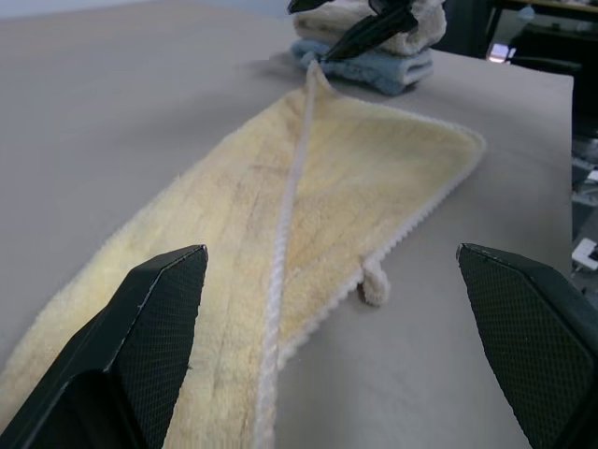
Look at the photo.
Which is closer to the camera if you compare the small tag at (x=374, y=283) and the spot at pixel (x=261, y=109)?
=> the small tag at (x=374, y=283)
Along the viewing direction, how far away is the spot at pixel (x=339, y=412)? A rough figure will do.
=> 0.14 m
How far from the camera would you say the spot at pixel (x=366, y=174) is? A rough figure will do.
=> 0.27 m
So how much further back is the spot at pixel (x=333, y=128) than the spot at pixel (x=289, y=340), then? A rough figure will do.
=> 0.18 m
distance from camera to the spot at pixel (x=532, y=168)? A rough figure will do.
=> 0.30 m
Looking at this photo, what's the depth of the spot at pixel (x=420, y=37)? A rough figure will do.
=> 0.40 m
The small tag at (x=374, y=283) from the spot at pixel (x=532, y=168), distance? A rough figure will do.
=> 0.21 m
